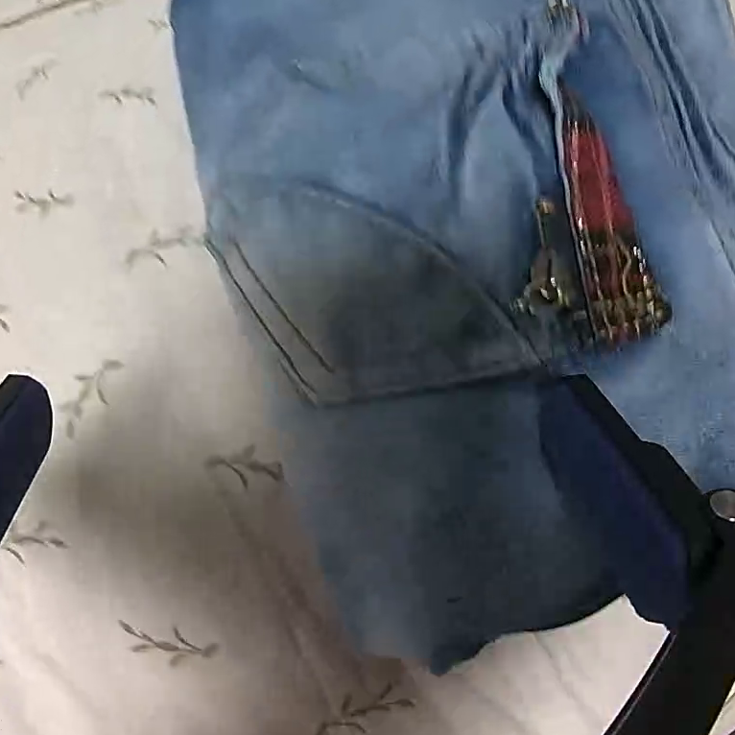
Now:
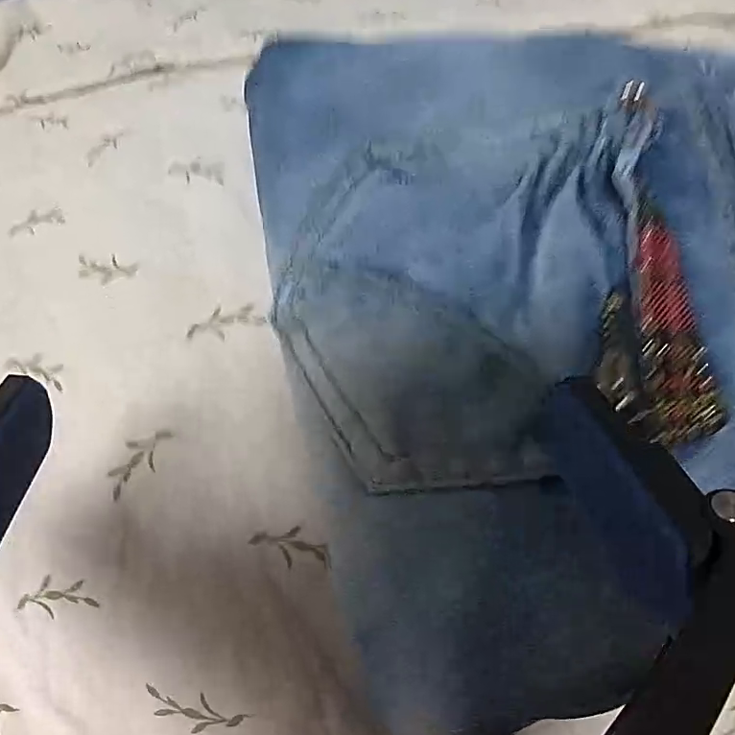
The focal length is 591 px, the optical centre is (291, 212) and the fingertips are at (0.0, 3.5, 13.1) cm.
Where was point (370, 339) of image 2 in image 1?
[306, 253]
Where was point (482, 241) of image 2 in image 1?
[412, 148]
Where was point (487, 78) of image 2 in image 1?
out of view
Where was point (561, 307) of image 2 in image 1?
[493, 209]
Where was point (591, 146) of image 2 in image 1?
[517, 52]
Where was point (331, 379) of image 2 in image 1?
[269, 296]
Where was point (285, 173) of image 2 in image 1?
[214, 93]
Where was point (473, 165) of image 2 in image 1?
[401, 76]
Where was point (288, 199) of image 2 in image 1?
[218, 118]
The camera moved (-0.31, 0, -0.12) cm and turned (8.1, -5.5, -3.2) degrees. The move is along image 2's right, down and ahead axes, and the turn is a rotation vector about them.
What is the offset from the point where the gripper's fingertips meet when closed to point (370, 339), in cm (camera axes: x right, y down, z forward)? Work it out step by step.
Same point in image 1: (306, 253)
Lens distortion: too large to triangulate
Depth by eye ≈ 14.0 cm
Right of the camera = (x − centre x) × depth ÷ focal length = (370 − 291) × 14.0 ÷ 591 = 1.9 cm
Down from the camera = (y − centre y) × depth ÷ focal length = (339 − 212) × 14.0 ÷ 591 = 3.0 cm
Offset = (right, down, depth) − fingertips = (1.9, 3.0, 14.0) − (0.0, 3.5, 13.1) = (1.9, -0.5, 0.9) cm
Between the fingers? maybe
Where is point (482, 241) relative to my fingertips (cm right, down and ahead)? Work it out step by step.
Same point in image 1: (412, 148)
Lens distortion: small
Without the rotation = (412, 148) rotated by (-8.1, 5.5, 3.2) degrees = (473, 240)
Shift in x = 473 − 482 = -9 px, too small to triangulate
Depth by eye ≈ 15.0 cm
Right of the camera ≈ 5.0 cm
Down from the camera ≈ 0.8 cm
Offset = (right, down, depth) − fingertips = (5.0, 0.8, 15.0) − (0.0, 3.5, 13.1) = (5.0, -2.7, 1.9) cm
Between the fingers? no
